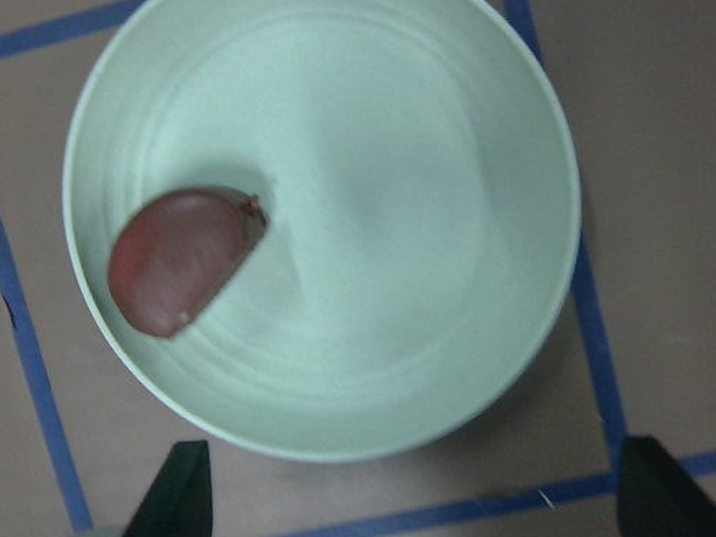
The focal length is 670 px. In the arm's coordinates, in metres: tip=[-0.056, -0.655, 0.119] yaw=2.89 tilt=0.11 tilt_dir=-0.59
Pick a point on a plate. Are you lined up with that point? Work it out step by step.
Plate: pixel (327, 77)
Where the gripper would land: (417, 335)
Error right in the image ≈ -0.035 m
Error up in the image ≈ 0.106 m
Image right, in the arm's axes = (cos(yaw), sin(yaw)) = (cos(2.89), sin(2.89)) = (-0.969, 0.249)
Image up, in the arm's axes = (-sin(yaw), cos(yaw)) = (-0.249, -0.969)
Move = error right × image right + error up × image up = -0.035 × (-0.969, 0.249) + 0.106 × (-0.249, -0.969) = (0.008, -0.111) m
New position = tip + move = (-0.056, -0.655) + (0.008, -0.111) = (-0.048, -0.766) m
Length of the move = √(0.008² + (-0.111)²) = 0.111 m
Lined up (within 0.02 m)? 0.111 ≥ 0.02, so no
